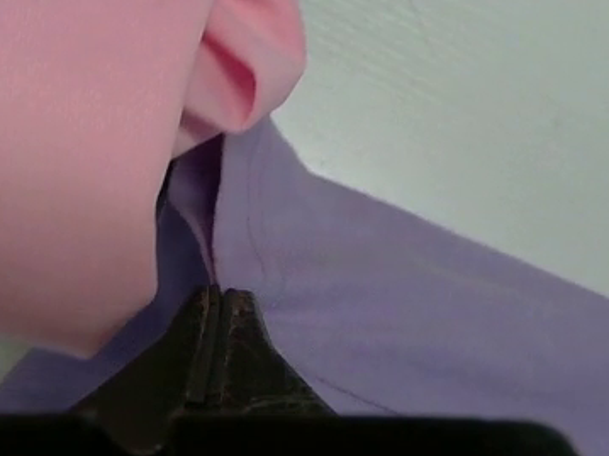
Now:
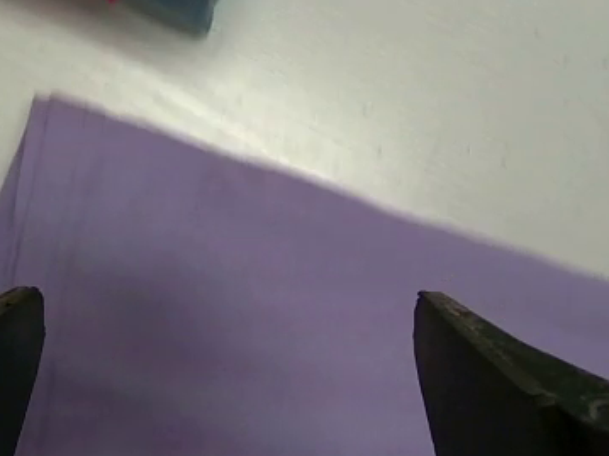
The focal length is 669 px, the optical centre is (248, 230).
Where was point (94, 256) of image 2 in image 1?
out of view
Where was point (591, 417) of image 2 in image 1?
on the gripper
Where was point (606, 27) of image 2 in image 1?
[543, 236]
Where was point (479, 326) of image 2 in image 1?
on the gripper
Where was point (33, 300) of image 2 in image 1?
on the gripper
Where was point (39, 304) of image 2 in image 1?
on the gripper
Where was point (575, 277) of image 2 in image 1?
out of view
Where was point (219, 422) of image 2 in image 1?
out of view
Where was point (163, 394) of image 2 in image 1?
out of view
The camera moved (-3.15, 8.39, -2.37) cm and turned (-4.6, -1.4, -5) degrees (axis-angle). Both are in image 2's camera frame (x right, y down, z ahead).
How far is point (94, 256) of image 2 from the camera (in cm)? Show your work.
Match in image 1: out of view, so can't triangulate
Depth by eye ≈ 26.8 cm
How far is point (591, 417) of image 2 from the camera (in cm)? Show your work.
Match in image 1: it moves with the camera, so can't triangulate
Depth by eye ≈ 7.7 cm
